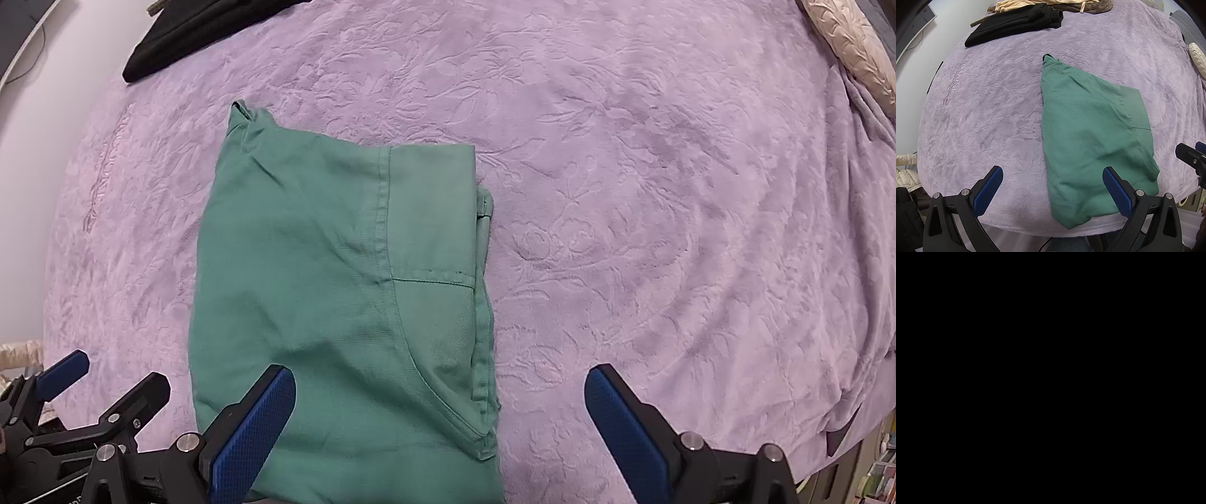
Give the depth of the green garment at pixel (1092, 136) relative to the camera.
about 19.0 centimetres
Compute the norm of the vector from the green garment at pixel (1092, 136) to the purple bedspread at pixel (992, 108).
about 22.8 centimetres
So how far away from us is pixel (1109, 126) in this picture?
about 19.5 centimetres
